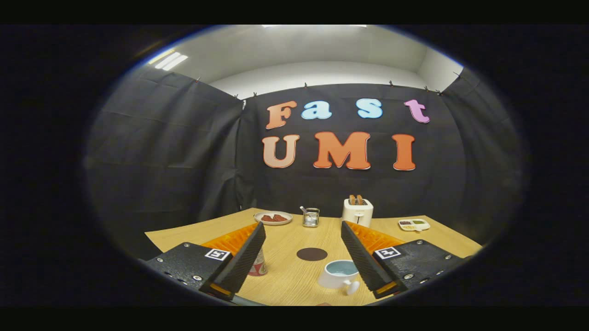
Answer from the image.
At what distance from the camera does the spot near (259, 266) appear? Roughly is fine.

30 centimeters

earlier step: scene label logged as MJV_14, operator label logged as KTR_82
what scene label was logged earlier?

the scene label logged earlier was MJV_14.

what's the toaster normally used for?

it's normally used for toasting slices of bread.

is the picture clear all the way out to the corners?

no, it's a round fisheye view and the corners are completely black.

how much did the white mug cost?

i can't tell the mug's price from a photo.

